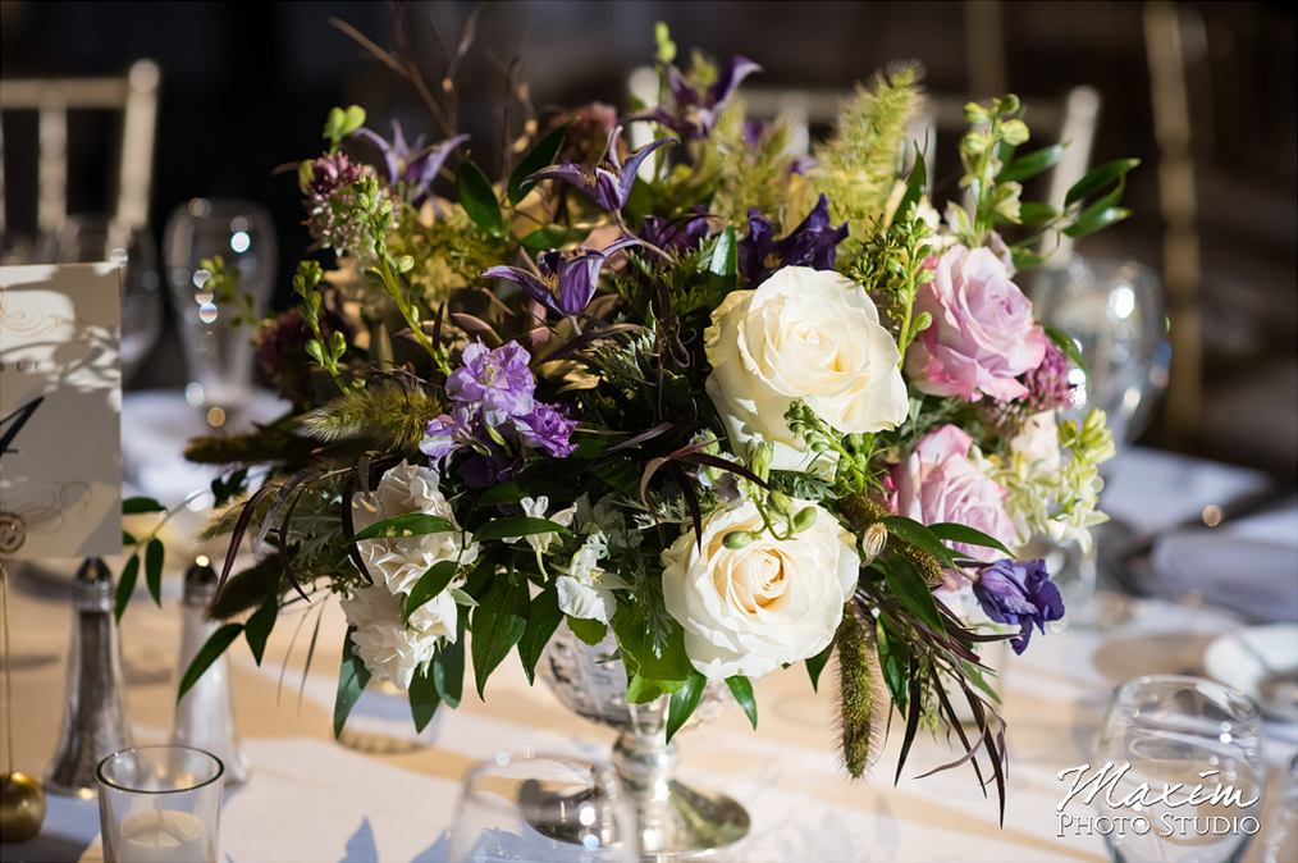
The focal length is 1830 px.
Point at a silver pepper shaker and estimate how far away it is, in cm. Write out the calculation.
Location: (90, 688)
Opposite edges: (82, 797), (100, 561)
Span in the image = √((100 - 82)² + (797 - 561)²) = 237 px
True span ≈ 11.6 cm
Depth = focal length · true span / span in the image = 1830 · 11.6 / 237 = 89.6 cm
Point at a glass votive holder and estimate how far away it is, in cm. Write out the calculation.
Location: (160, 804)
Opposite edges: (99, 808), (219, 800)
Span in the image = √((219 - 99)² + (808 - 800)²) = 120 px
True span ≈ 5.1 cm
Depth = focal length · true span / span in the image = 1830 · 5.1 / 120 = 77.8 cm
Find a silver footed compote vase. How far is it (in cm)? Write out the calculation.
Location: (643, 750)
Opposite edges: (560, 626), (713, 849)
Span in the image = √((713 - 560)² + (849 - 626)²) = 270 px
True span ≈ 12.7 cm
Depth = focal length · true span / span in the image = 1830 · 12.7 / 270 = 86.1 cm
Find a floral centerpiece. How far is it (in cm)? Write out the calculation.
Location: (668, 409)
Opposite edges: (195, 442), (1097, 415)
Span in the image = √((1097 - 195)² + (442 - 415)²) = 902 px
True span ≈ 37.7 cm
Depth = focal length · true span / span in the image = 1830 · 37.7 / 902 = 76.5 cm
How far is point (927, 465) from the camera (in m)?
0.776
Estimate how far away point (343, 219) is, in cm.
77.6
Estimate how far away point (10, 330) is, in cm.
83.5
